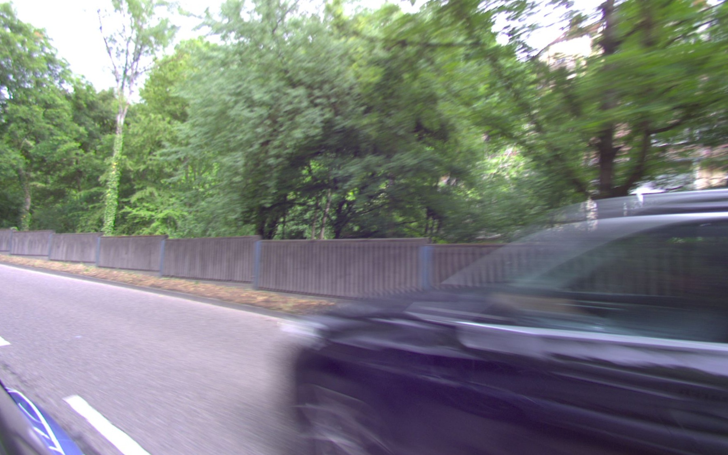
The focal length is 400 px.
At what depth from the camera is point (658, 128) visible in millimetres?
7286

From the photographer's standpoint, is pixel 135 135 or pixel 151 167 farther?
pixel 135 135

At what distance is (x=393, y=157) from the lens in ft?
33.5

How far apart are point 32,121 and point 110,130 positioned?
8402mm

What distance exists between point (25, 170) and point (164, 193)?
1013cm

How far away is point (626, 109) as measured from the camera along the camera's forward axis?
4.52 meters

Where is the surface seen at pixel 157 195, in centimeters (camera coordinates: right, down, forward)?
(-1164, -175, 2279)

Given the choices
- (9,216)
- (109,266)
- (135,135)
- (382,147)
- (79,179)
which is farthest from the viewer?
(9,216)

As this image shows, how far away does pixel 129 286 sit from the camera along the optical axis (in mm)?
10460

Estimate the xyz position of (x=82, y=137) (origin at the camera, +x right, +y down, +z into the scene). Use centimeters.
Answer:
(-1975, -615, 2834)

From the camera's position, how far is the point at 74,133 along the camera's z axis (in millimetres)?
27315

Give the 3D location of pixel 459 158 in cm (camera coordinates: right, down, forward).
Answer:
(226, -159, 953)

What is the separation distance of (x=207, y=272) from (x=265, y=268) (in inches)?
84.2

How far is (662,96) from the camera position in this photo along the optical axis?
4512 millimetres

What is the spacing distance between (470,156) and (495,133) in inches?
60.5

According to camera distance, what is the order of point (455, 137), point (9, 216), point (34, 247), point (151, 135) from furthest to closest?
1. point (9, 216)
2. point (151, 135)
3. point (34, 247)
4. point (455, 137)

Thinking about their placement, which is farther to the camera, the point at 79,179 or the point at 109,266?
the point at 79,179

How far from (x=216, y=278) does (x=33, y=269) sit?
1011 centimetres

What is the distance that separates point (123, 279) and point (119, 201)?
1511cm

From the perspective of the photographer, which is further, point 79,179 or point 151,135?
point 79,179

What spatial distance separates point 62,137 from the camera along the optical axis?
25078 mm

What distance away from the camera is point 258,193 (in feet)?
36.8

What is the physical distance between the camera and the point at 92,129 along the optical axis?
28298 mm
